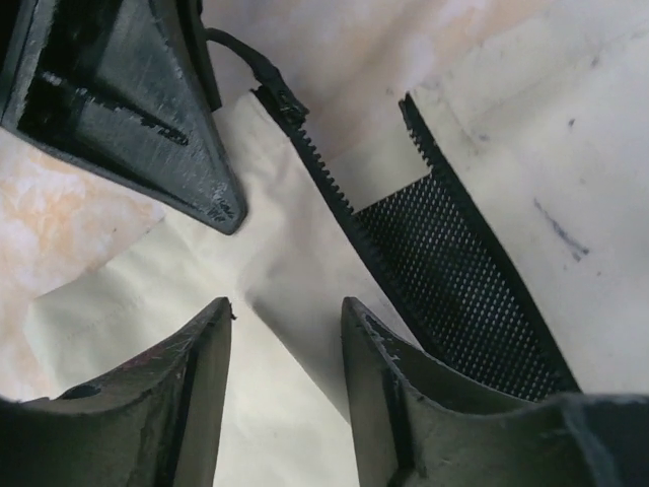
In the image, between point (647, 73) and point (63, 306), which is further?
point (63, 306)

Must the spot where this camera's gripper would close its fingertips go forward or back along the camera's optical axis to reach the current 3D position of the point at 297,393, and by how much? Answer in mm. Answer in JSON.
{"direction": "forward", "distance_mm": 45}

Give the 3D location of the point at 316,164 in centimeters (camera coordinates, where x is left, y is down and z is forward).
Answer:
(0.3, -2.9, 16.5)

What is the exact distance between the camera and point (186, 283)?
213 millimetres

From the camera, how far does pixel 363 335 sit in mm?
110

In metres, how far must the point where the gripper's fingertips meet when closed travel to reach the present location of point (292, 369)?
0.06

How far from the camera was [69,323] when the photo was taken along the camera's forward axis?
0.709 feet

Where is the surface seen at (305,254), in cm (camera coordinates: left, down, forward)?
(0.7, 0.4, 16.2)

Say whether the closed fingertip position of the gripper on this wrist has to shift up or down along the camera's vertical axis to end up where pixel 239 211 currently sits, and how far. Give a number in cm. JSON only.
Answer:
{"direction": "up", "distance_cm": 3.3}

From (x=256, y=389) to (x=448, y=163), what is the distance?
0.13 metres

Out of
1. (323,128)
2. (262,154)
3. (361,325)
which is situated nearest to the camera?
(361,325)

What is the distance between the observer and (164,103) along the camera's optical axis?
13.9 cm

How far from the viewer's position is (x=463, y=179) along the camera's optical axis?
169mm

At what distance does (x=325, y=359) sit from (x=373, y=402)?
2.65 inches

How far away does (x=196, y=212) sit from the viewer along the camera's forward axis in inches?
6.01

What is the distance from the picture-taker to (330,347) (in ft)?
0.53

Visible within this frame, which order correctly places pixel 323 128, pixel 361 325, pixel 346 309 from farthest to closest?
pixel 323 128
pixel 346 309
pixel 361 325

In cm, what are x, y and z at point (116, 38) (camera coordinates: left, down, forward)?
(6.5, -6.4, 13.3)

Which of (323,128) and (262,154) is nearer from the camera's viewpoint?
(262,154)

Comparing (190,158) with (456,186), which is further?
(456,186)

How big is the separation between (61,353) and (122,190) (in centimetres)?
9.2

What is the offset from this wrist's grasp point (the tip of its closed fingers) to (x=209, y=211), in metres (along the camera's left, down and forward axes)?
(0.028, -0.033, 0.004)

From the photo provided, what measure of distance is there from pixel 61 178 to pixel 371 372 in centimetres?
24.4

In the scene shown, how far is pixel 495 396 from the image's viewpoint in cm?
7.4

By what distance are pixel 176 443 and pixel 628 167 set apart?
166mm

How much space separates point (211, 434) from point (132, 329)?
0.12 metres

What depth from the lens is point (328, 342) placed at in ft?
0.53
